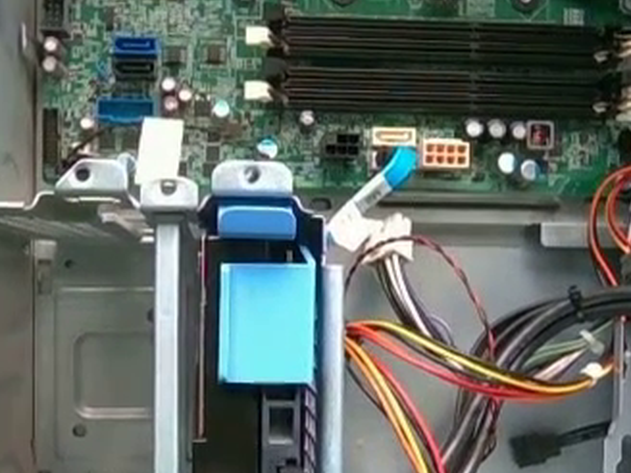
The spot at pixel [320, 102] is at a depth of 309 mm.
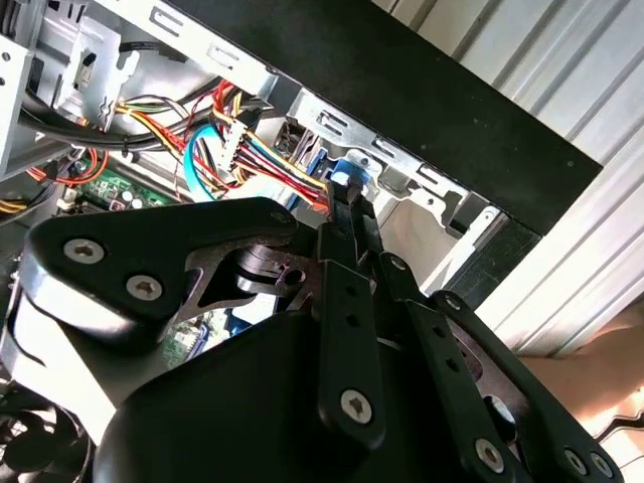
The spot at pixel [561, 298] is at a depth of 400 mm.
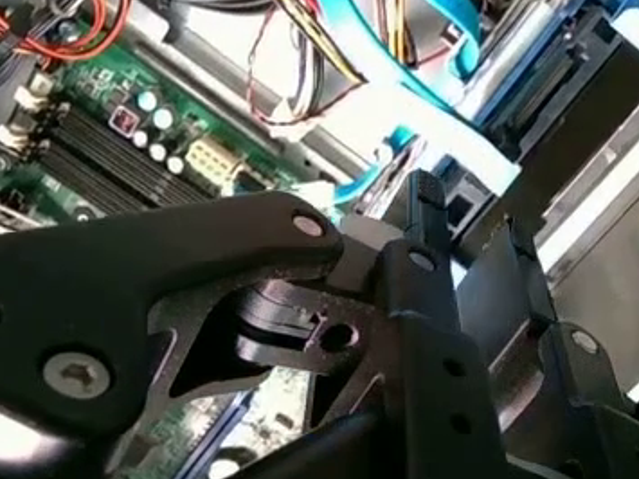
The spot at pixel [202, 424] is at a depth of 393 mm.
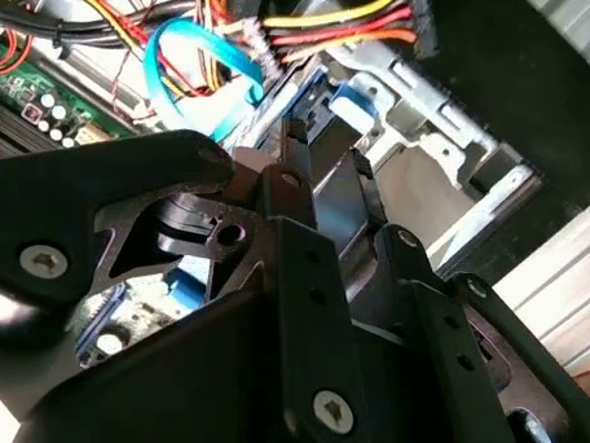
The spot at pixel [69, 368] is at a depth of 70 mm.
